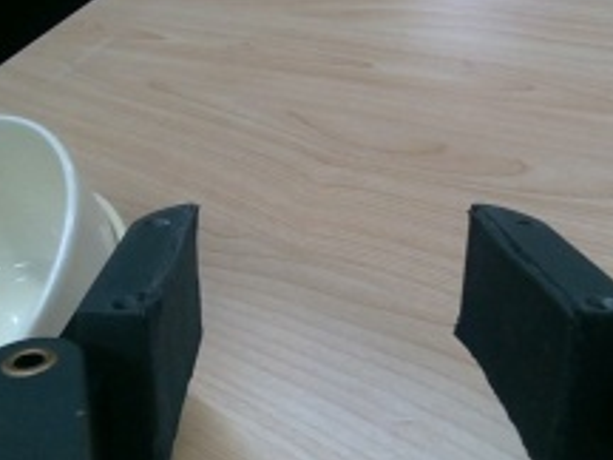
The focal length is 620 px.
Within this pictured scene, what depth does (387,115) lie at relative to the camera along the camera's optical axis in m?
0.345

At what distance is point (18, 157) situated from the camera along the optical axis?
187 millimetres

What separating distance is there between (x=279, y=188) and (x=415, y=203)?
71 mm

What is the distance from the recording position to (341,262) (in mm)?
278

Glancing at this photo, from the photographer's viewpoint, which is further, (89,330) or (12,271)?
(12,271)

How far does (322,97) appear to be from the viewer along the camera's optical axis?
1.211 feet

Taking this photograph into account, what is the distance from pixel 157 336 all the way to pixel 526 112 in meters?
0.292

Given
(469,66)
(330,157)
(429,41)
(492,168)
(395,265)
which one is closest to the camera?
(395,265)

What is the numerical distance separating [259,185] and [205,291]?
70mm

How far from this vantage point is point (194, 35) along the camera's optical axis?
0.458 m

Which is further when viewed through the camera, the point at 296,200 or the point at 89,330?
the point at 296,200

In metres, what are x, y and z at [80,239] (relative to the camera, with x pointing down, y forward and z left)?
(0.002, 0.143, 0.053)

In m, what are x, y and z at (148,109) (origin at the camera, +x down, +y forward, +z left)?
(-0.079, 0.398, 0.103)

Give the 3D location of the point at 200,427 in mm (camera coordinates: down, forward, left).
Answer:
(75, 236, 41)

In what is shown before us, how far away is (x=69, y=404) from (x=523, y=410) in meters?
0.059

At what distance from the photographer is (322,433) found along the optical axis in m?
0.225

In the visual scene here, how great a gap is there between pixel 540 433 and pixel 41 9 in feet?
3.259

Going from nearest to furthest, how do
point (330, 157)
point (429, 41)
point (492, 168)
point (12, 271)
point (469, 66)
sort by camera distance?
point (12, 271) < point (492, 168) < point (330, 157) < point (469, 66) < point (429, 41)

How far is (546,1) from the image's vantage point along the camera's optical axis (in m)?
0.393

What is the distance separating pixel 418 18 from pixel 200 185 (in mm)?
192

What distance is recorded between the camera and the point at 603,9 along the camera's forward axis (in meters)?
0.374

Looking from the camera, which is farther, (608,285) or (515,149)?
(515,149)

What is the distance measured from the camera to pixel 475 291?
10.1 centimetres
